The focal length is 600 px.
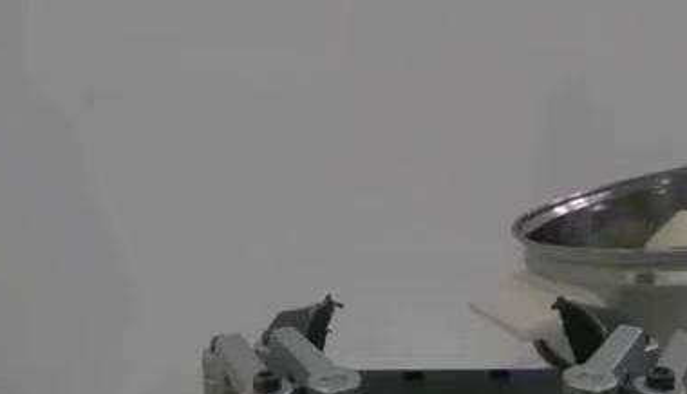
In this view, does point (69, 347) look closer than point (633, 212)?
No

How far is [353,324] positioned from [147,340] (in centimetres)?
22.1

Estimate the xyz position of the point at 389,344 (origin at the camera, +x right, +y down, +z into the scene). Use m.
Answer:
(0.055, 0.169, 0.690)

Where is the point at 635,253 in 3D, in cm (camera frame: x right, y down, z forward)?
(13.1, 2.6, 25.4)

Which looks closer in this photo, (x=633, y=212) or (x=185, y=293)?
(x=633, y=212)

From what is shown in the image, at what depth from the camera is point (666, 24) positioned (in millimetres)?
679

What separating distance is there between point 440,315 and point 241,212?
0.255 m

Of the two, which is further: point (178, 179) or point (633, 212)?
point (178, 179)

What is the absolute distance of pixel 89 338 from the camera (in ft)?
2.193

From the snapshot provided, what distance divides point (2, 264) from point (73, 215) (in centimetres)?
8.4

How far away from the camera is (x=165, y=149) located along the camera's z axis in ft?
2.150

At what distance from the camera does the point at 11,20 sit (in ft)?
2.074

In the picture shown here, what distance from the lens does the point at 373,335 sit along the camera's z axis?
68.8 centimetres

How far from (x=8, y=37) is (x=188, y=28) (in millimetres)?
175

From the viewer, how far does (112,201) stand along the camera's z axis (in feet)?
2.154

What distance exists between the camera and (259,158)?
0.663 metres

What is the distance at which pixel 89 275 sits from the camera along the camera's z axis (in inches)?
26.07

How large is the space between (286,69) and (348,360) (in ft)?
1.094

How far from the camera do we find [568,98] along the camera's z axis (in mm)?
680

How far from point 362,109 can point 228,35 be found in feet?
0.534

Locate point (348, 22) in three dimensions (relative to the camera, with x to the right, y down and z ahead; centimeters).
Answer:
(0.6, -19.3, 65.6)
